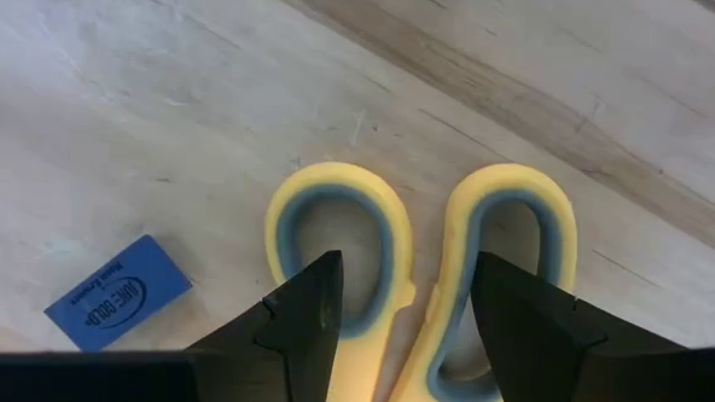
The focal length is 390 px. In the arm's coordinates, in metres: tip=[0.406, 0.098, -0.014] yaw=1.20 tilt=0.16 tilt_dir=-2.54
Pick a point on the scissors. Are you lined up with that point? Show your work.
Scissors: pixel (434, 398)
Going straight down, the gripper lands at: (415, 269)
Gap right in the picture ≈ 0.007 m
Gap up in the picture ≈ -0.035 m
Picture right, in the arm's axes = (cos(yaw), sin(yaw)) = (cos(1.20), sin(1.20)) = (0.362, 0.932)
Picture up, in the arm's axes = (-sin(yaw), cos(yaw)) = (-0.932, 0.362)
Move = gap right × picture right + gap up × picture up = 0.007 × (0.362, 0.932) + (-0.035) × (-0.932, 0.362) = (0.035, -0.006) m
New position = tip + move = (0.406, 0.098) + (0.035, -0.006) = (0.441, 0.092) m
Length of the move = √(0.035² + (-0.006)²) = 0.036 m
Lined up (within 0.02 m)? 0.036 ≥ 0.02, so no
